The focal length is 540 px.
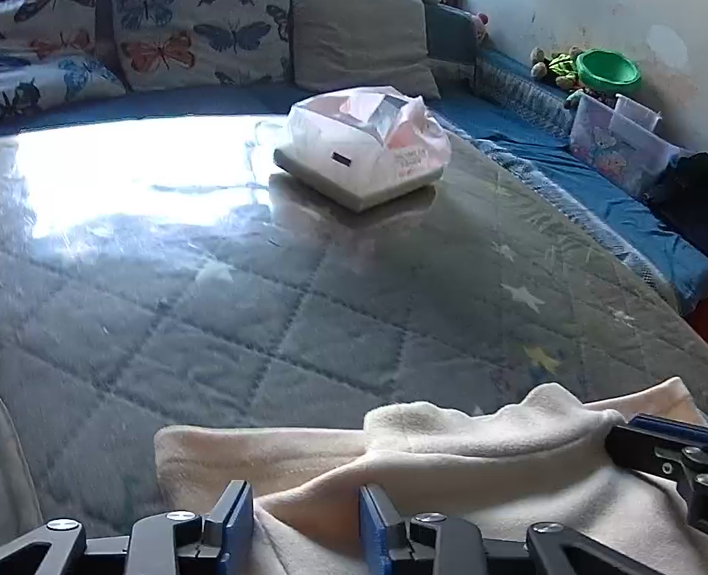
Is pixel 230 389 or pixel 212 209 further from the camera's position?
pixel 212 209

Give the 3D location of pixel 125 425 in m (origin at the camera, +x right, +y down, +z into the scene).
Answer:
(-0.086, 0.050, 0.184)

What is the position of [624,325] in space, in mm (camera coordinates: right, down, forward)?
(191, 21, 346)

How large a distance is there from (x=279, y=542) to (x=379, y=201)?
10.66 inches

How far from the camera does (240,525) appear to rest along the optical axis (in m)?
0.11

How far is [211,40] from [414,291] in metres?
1.52

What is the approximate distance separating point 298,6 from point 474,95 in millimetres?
895

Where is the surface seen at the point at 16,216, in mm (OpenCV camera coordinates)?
(-196, -48, 272)

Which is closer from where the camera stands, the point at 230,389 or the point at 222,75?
the point at 230,389

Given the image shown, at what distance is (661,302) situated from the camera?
1.311ft

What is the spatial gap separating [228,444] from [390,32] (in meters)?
2.00

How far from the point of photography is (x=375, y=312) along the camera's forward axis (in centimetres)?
27.9

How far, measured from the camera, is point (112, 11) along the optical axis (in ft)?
4.41

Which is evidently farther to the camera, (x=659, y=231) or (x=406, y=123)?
(x=659, y=231)

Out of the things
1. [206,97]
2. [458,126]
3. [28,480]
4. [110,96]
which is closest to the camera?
[28,480]

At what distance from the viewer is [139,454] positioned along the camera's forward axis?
176mm

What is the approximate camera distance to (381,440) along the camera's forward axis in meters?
0.18

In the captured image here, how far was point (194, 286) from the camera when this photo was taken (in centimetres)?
26.0

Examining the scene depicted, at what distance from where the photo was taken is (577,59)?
184.8 centimetres

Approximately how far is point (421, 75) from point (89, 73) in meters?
1.22

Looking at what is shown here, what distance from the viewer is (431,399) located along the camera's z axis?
238 millimetres

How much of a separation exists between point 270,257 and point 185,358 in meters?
0.09

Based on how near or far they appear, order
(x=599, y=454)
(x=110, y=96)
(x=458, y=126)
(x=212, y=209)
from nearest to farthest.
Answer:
(x=599, y=454) < (x=212, y=209) < (x=110, y=96) < (x=458, y=126)
